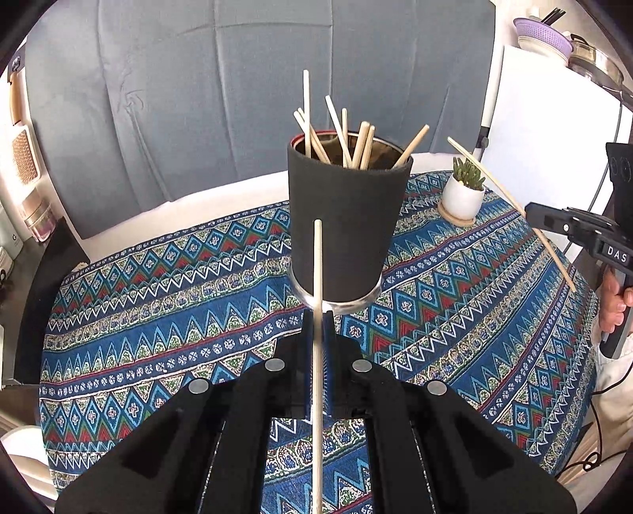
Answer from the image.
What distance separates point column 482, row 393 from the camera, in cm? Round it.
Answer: around 19 cm
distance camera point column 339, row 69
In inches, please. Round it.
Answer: around 14 in
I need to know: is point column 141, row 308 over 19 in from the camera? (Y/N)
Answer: N
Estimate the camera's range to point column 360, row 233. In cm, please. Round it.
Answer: around 20 cm
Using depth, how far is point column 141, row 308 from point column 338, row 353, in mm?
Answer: around 288 mm
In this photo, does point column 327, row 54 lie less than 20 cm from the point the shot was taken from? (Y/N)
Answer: N
